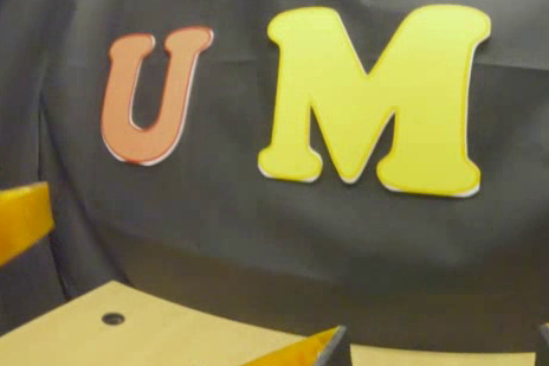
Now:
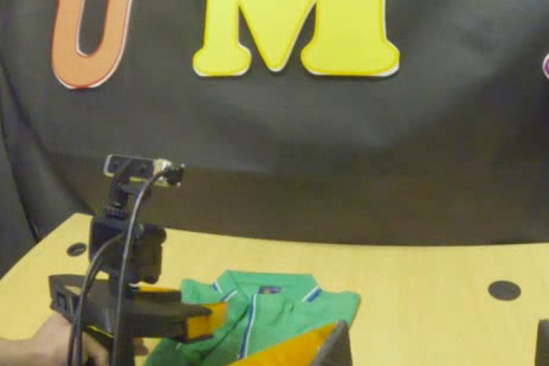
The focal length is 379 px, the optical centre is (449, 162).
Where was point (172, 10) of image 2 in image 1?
[237, 98]
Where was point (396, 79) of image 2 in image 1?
[476, 199]
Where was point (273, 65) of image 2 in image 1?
[347, 176]
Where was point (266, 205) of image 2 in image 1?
[329, 311]
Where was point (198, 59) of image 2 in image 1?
[264, 158]
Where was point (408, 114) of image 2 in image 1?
[487, 235]
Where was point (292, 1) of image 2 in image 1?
[369, 109]
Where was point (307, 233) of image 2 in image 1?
[368, 340]
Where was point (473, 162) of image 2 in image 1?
[548, 278]
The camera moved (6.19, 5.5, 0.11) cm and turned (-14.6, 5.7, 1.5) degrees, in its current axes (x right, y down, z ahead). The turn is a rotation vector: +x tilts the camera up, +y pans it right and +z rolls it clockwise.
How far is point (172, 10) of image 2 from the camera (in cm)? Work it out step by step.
In image 1: (237, 98)
Lens distortion: too large to triangulate
Depth ≈ 45.2 cm
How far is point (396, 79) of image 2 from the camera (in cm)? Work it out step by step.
In image 1: (476, 199)
Lens distortion: too large to triangulate
Depth ≈ 52.5 cm
